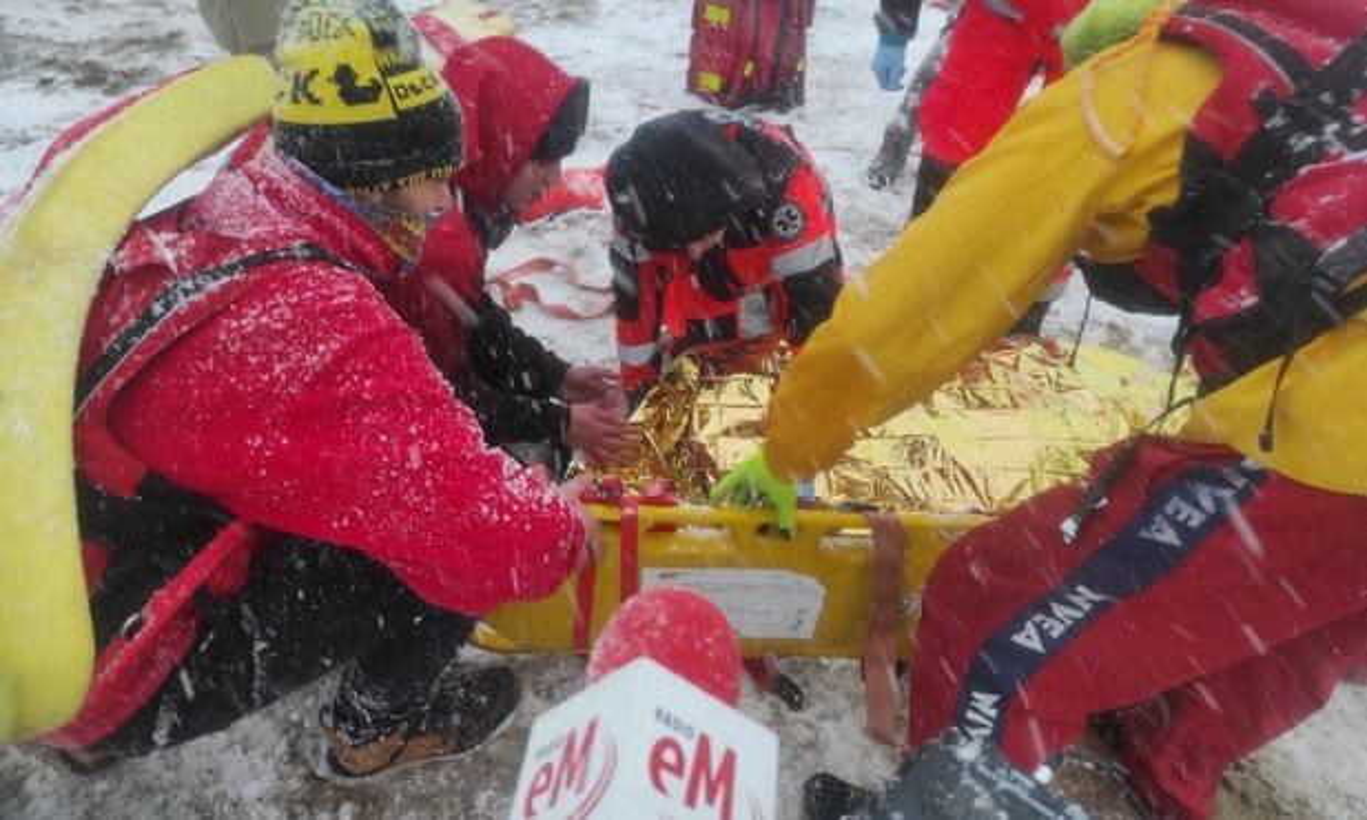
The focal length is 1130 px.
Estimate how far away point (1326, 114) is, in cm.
128.0
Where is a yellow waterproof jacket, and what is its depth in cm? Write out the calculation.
Pixel: (1022, 258)
Edges: (836, 302), (1363, 320)
Size in pixels = sqrt((1363 - 836)^2 + (320 - 302)^2) = 527 px
Real size ≈ 66.7 cm
Distance from the camera = focal length * real size / size in pixels = 1130 * 66.7 / 527 = 143.0 cm
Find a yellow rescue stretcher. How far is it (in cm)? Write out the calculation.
Pixel: (738, 577)
Edges: (486, 617), (982, 519)
Size in pixels = sqrt((982 - 486)^2 + (617 - 519)^2) = 506 px
Real size ≈ 88.8 cm
Distance from the camera = focal length * real size / size in pixels = 1130 * 88.8 / 506 = 198.3 cm
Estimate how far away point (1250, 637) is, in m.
1.551
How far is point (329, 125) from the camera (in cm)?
146.7
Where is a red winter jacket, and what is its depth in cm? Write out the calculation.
Pixel: (315, 404)
Edges: (120, 249), (546, 595)
Size in pixels = sqrt((546 - 120)^2 + (595 - 249)^2) = 549 px
Real size ≈ 65.2 cm
Distance from the camera = focal length * real size / size in pixels = 1130 * 65.2 / 549 = 134.2 cm
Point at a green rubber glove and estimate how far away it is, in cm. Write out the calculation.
Pixel: (758, 490)
Edges: (727, 473), (796, 510)
Size in pixels = sqrt((796 - 727)^2 + (510 - 473)^2) = 78 px
Real size ≈ 13.4 cm
Distance from the camera = focal length * real size / size in pixels = 1130 * 13.4 / 78 = 194.1 cm
